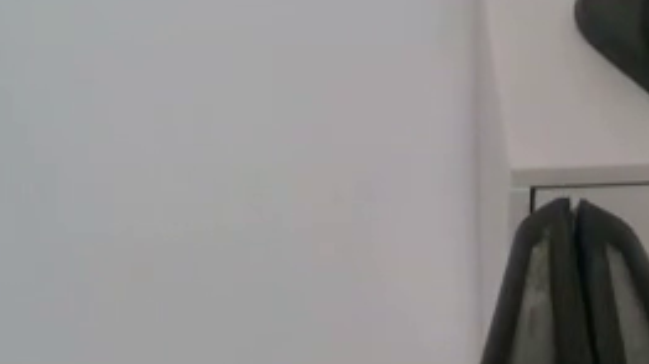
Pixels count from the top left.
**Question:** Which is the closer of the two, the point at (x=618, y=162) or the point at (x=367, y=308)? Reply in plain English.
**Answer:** It's the point at (x=618, y=162).

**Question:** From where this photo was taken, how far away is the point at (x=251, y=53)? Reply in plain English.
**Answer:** Somewhere near 21.0 in.

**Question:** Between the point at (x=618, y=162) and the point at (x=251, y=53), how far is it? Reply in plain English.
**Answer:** Around 12.0 in, point to point.

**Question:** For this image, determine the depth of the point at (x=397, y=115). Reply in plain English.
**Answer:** Approximately 21.4 in.

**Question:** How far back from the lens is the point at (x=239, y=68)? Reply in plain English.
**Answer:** The point at (x=239, y=68) sits about 21.3 in away.

